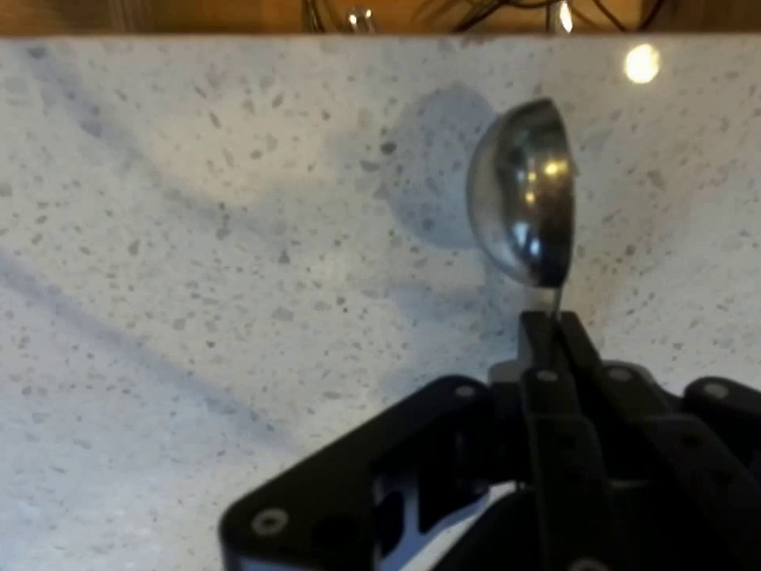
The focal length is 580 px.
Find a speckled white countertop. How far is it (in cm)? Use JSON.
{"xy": [166, 317], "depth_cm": 15.1}
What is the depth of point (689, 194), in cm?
16.3
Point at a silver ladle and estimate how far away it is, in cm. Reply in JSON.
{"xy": [524, 198], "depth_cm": 13.0}
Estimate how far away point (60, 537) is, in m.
0.171
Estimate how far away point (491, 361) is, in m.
0.173
